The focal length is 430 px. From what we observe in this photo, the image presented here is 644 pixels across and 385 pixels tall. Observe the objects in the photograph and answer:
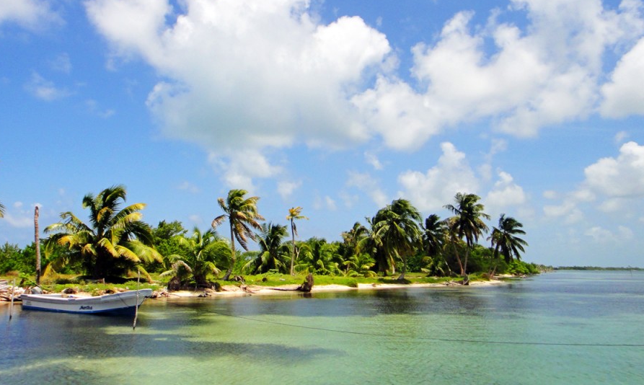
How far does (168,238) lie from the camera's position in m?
53.9

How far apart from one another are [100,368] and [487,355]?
11.7 metres

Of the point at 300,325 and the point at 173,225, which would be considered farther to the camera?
the point at 173,225

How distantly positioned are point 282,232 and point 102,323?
30.1 m

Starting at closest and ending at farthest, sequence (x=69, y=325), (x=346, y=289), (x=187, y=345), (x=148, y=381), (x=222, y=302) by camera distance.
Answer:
(x=148, y=381)
(x=187, y=345)
(x=69, y=325)
(x=222, y=302)
(x=346, y=289)

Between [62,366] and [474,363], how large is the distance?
38.9ft

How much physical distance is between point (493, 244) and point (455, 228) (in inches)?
706

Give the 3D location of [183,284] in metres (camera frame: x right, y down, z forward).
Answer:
(-11.11, 7.41, 33.89)

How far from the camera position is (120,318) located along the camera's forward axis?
69.6ft

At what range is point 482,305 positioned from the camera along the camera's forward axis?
30.1 meters

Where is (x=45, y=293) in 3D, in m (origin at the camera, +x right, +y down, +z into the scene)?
(-17.29, 6.32, 26.06)

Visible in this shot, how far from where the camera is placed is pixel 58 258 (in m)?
32.2

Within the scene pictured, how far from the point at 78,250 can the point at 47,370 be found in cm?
2406

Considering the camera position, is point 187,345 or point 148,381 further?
point 187,345

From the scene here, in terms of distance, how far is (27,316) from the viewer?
20.9 m

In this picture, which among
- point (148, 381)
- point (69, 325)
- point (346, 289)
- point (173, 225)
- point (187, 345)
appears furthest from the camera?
point (173, 225)

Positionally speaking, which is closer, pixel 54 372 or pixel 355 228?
pixel 54 372

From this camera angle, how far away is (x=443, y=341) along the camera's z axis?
16.2 metres

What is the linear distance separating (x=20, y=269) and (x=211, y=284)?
16759 millimetres

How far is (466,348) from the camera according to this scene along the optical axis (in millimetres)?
15007

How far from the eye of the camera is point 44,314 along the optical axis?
2198 cm

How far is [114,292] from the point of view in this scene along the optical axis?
2651 cm

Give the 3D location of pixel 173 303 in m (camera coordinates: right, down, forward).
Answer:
(-9.93, 7.48, 28.18)
